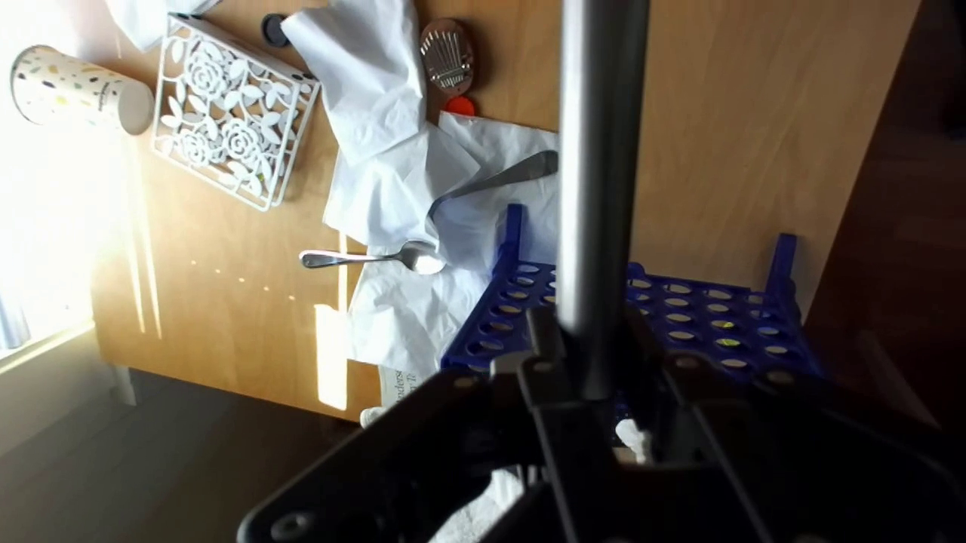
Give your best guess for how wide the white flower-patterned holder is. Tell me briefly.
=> 160mm
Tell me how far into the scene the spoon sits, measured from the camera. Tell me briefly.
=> I'd estimate 620mm.
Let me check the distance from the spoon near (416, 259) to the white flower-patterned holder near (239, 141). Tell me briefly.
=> 227mm or so.
